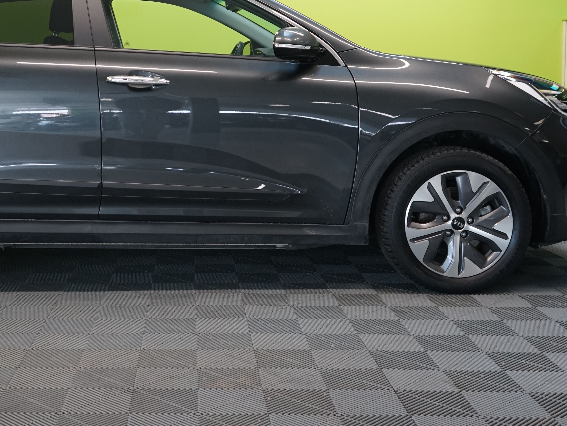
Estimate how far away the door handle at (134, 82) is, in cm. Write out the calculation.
Opposite edges: (107, 81), (169, 81)
True size ≈ 26.8 cm
Size in pixels = 169 - 107 = 62 px
Focal length ≈ 890 px
Distance = focal length × true size / size in pixels = 890 × 26.8 / 62 = 384.7 cm
